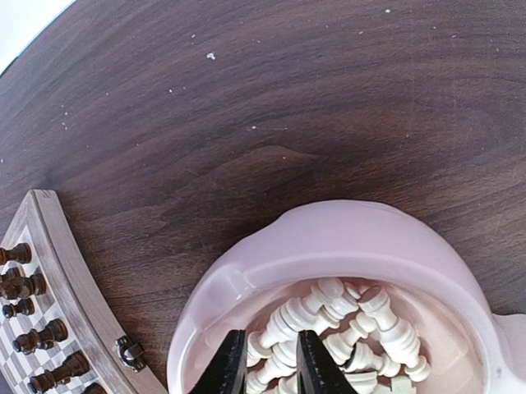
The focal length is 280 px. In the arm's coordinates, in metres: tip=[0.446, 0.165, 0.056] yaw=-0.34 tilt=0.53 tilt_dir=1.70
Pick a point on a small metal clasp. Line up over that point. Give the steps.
Small metal clasp: at (130, 352)
Where the gripper would land: (284, 321)
Offset right in the image ≈ -0.105 m
Offset up in the image ≈ -0.043 m
Image right, in the arm's axes = (cos(yaw), sin(yaw)) = (cos(-0.34), sin(-0.34)) = (0.943, -0.333)
Image up, in the arm's axes = (-sin(yaw), cos(yaw)) = (0.333, 0.943)
Move = offset right × image right + offset up × image up = -0.105 × (0.943, -0.333) + (-0.043) × (0.333, 0.943) = (-0.113, -0.006) m
New position = tip + move = (0.446, 0.165) + (-0.113, -0.006) = (0.333, 0.159) m
Distance to move = √((-0.113)² + (-0.006)²) = 0.113 m
Lined up to begin with (within 0.02 m)? 0.113 ≥ 0.02, so no
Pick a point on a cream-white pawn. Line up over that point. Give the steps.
Cream-white pawn: at (399, 340)
Where the gripper would land: (284, 321)
Offset right in the image ≈ 0.052 m
Offset up in the image ≈ -0.011 m
Image right, in the arm's axes = (cos(yaw), sin(yaw)) = (cos(-0.34), sin(-0.34)) = (0.943, -0.333)
Image up, in the arm's axes = (-sin(yaw), cos(yaw)) = (0.333, 0.943)
Move = offset right × image right + offset up × image up = 0.052 × (0.943, -0.333) + (-0.011) × (0.333, 0.943) = (0.045, -0.028) m
New position = tip + move = (0.446, 0.165) + (0.045, -0.028) = (0.491, 0.137) m
Distance to move = √(0.045² + (-0.028)²) = 0.053 m
Lined up to begin with (within 0.02 m)? 0.053 ≥ 0.02, so no
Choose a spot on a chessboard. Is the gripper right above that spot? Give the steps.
Chessboard: at (48, 287)
Where the gripper would land: (284, 321)
Offset right in the image ≈ -0.172 m
Offset up in the image ≈ -0.007 m, after correcting for the viewing angle (in raw pixels, the point is above the landing spot)
Image right, in the arm's axes = (cos(yaw), sin(yaw)) = (cos(-0.34), sin(-0.34)) = (0.943, -0.333)
Image up, in the arm's axes = (-sin(yaw), cos(yaw)) = (0.333, 0.943)
Move = offset right × image right + offset up × image up = -0.172 × (0.943, -0.333) + (-0.007) × (0.333, 0.943) = (-0.165, 0.051) m
New position = tip + move = (0.446, 0.165) + (-0.165, 0.051) = (0.281, 0.216) m
Distance to move = √((-0.165)² + 0.051²) = 0.173 m
Lined up (within 0.02 m)? 0.173 ≥ 0.02, so no
